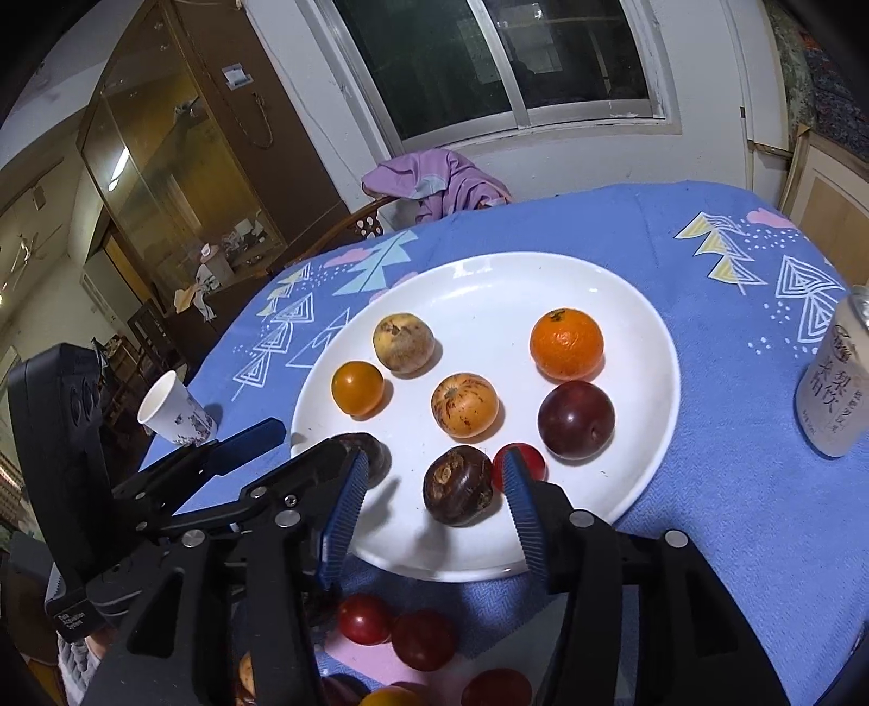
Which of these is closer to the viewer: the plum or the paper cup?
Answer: the plum
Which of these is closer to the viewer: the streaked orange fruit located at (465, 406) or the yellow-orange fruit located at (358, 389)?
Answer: the streaked orange fruit
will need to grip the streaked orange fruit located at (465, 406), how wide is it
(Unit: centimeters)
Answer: about 3.7 cm
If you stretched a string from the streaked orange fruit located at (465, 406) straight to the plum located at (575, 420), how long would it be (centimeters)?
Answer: about 6.0 cm
